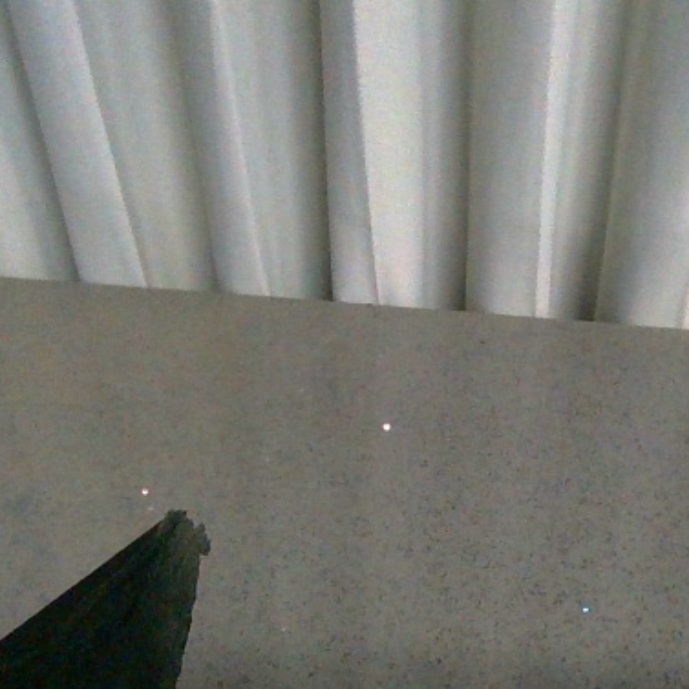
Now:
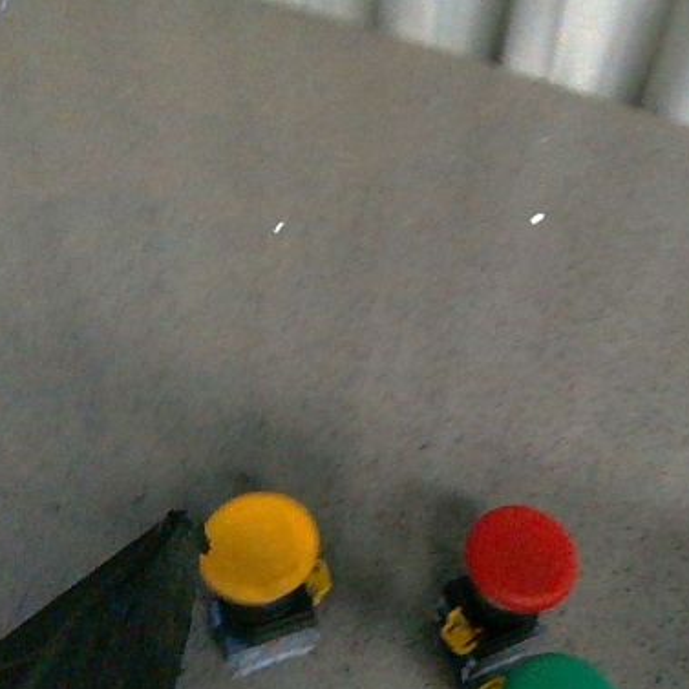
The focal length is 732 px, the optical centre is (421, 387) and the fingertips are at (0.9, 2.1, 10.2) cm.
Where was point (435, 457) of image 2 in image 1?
[324, 682]
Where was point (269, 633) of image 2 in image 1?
out of view
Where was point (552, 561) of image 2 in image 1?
out of view
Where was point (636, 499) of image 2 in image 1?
[524, 670]
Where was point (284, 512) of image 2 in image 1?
out of view
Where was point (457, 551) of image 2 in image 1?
out of view
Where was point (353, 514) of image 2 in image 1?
out of view
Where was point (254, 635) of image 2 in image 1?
out of view
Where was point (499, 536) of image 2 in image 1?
out of view
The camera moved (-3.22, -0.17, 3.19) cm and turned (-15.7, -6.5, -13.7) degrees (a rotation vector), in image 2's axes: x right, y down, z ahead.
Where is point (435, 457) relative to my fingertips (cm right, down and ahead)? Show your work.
In image 1: (324, 682)
Lens distortion: small
With the camera's turn undone = (324, 682) rotated by (15.7, 6.5, 13.7) degrees = (372, 448)
Shift in x = 372 − 435 = -63 px
Pixels from centre = 372 − 421 = -49 px
Depth = (focal length × move right − pixels from centre × move ahead) / shift = (732 × (-3.22) − (-49) × 3.19) / (-63) = (-2357.04 − (-156.31)) / (-63) = -2200.73 / (-63) = 34.9 cm
Right of the camera = (x − centre x) × depth / focal length = (435 − 421) × 34.9 / 732 = 0.7 cm
Down from the camera = (y − centre y) × depth / focal length = (457 − 387) × 34.9 / 732 = 3.3 cm
From the fingertips = (right, down, depth) − fingertips = (0.7, 3.3, 34.9) − (0.9, 2.1, 10.2) = (-0.2, 1.2, 24.7) cm
Between the fingers? no
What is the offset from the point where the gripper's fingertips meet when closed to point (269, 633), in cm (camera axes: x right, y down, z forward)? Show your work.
In image 1: out of view, so can't triangulate
Estimated depth ≈ 25.0 cm
Right of the camera = (x − centre x) × depth / focal length = (269 − 421) × 25.0 / 732 = -5.2 cm
Down from the camera = (y − centre y) × depth / focal length = (633 − 387) × 25.0 / 732 = 8.4 cm
From the fingertips = (right, down, depth) − fingertips = (-5.2, 8.4, 25.0) − (0.9, 2.1, 10.2) = (-6.1, 6.3, 14.8) cm
Between the fingers? no
